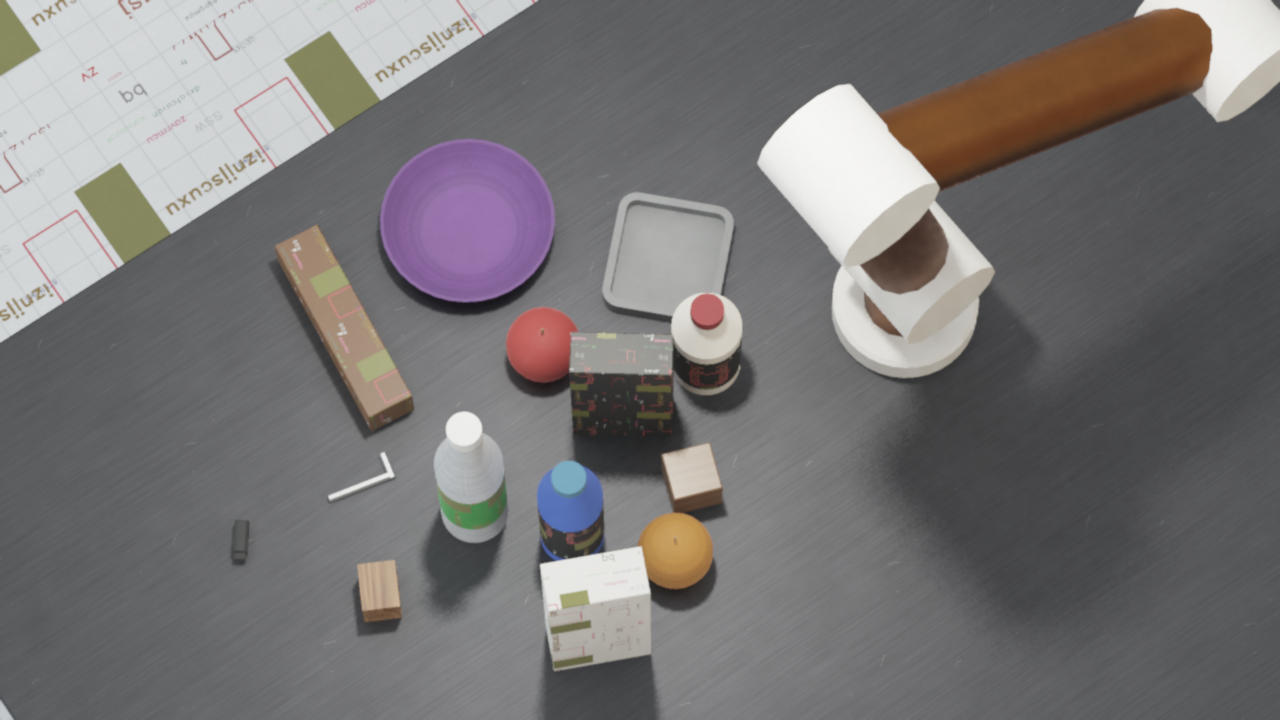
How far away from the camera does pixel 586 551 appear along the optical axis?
3.93 metres

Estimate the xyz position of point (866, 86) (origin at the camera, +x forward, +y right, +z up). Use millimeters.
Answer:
(4112, 210, 254)

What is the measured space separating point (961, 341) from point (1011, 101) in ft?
1.42

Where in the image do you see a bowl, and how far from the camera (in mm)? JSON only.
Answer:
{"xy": [467, 220], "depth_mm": 4065}

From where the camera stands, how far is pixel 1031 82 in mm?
3621

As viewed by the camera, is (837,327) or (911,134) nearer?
(911,134)

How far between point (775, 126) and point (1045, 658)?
56.1 cm

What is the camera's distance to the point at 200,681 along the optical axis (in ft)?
12.88

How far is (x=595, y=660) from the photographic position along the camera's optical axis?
3.92 m

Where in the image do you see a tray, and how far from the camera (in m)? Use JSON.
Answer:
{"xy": [665, 254], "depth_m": 4.054}

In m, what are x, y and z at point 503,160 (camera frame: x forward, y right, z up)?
(4.067, -0.125, 0.183)

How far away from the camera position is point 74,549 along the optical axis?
396.6 cm

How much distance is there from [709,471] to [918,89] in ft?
1.43

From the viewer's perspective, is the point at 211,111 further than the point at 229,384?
Yes

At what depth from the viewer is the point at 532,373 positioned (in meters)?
3.98

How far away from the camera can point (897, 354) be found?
3.99m

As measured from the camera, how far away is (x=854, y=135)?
11.603ft

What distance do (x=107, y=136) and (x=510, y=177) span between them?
839mm

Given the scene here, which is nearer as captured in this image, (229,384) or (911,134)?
(911,134)
